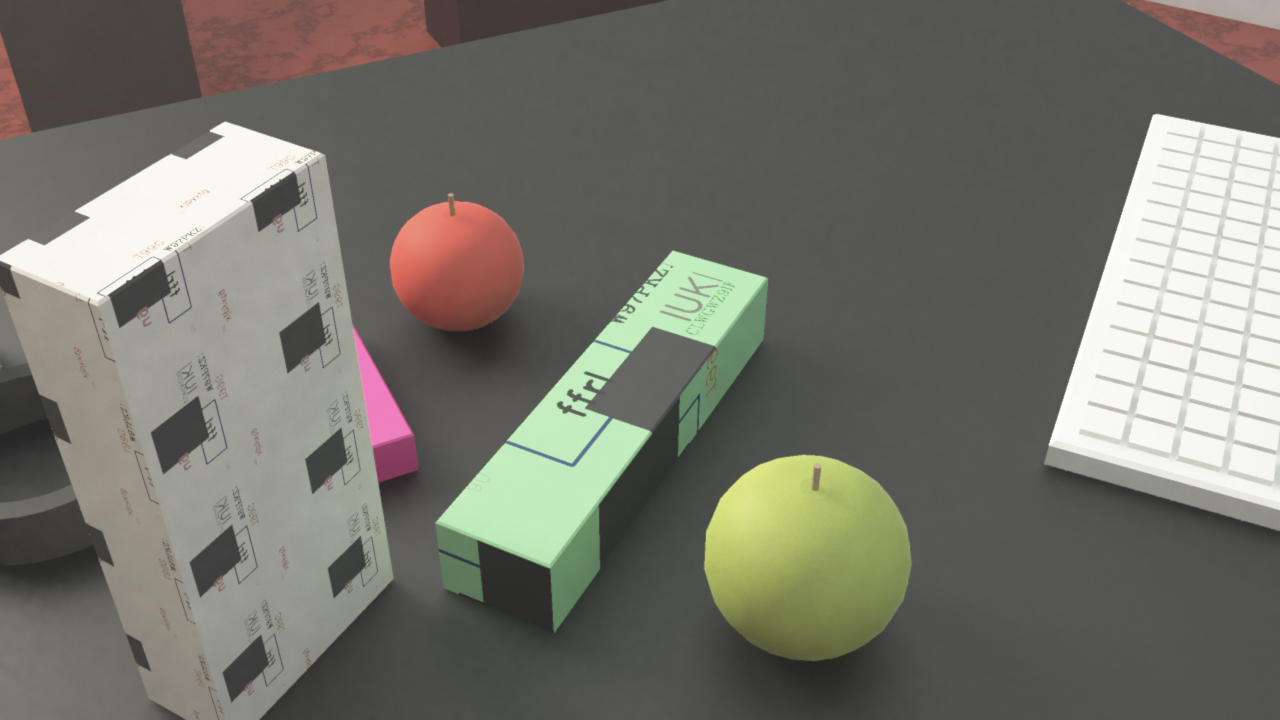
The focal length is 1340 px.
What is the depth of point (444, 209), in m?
0.59
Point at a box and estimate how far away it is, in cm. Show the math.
Position in the image: (601, 442)
Edges: (549, 392), (665, 475)
Span in pixels = √((665 − 549)² + (475 − 392)²) = 143 px
Actual span ≈ 5.6 cm
Distance from the camera = focal length × actual span / span in pixels = 1340 × 5.6 / 143 = 52.5 cm
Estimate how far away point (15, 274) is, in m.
0.34
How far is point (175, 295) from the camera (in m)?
0.35
